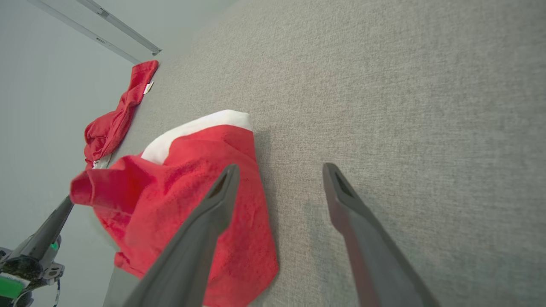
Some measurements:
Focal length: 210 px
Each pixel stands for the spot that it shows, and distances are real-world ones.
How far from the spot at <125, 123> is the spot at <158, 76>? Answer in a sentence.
It's about 11.9 cm.
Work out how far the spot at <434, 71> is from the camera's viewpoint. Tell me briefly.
Roughly 12.6 cm from the viewpoint.
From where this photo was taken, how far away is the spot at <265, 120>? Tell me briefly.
Roughly 19.5 cm from the viewpoint.
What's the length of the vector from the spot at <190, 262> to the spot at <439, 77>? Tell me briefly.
About 15.8 cm.
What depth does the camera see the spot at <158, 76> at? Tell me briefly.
About 43.5 cm.
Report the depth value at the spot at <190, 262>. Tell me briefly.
6.2 cm from the camera.
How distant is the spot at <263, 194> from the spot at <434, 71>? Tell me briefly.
Roughly 13.6 cm in a straight line.
